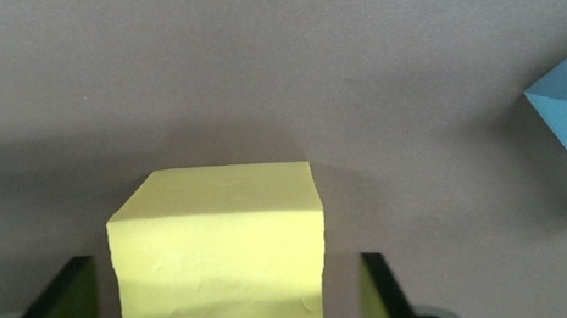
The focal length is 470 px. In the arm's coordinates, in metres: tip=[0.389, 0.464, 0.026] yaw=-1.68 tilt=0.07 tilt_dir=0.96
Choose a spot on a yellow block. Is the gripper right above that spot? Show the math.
Yellow block: at (216, 246)
Spot straight below the gripper: (227, 264)
Error right in the picture: about 0.001 m
Error up in the picture: about 0.019 m
Picture right, in the arm's axes = (cos(yaw), sin(yaw)) = (cos(-1.68), sin(-1.68)) = (-0.109, -0.994)
Picture up, in the arm's axes = (-sin(yaw), cos(yaw)) = (0.994, -0.109)
Move = error right * picture right + error up * picture up = 0.001 * (-0.109, -0.994) + 0.019 * (0.994, -0.109) = (0.019, -0.003) m
Goal = tip + move = (0.389, 0.464) + (0.019, -0.003) = (0.408, 0.461) m
Distance to move = sqrt(0.019^2 + (-0.003)^2) = 0.019 m
Lined up (within 0.02 m)? 0.019 < 0.02, so yes
